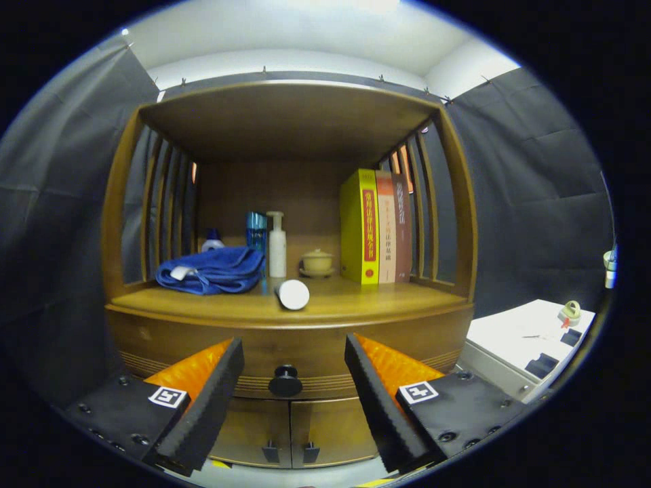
[request] Can you estimate how far the spot at <260, 366> is from the spot at <209, 335>, in cm? Leave out the unit.
[reply] 7.9
[request] What's the camera's distance to the spot at <260, 366>, in cm? Leave out the unit.
[reply] 23.0
[request] Say the depth of the spot at <224, 159>. Give it in cm. Leave out the unit.
[reply] 56.7
[request] Say the depth of the spot at <224, 252>. Give it in cm. Leave out the unit.
[reply] 40.5
[request] In the actual world, the spot at <307, 175> is how far from the spot at <420, 354>, in cm? Leave out the unit.
[reply] 59.5
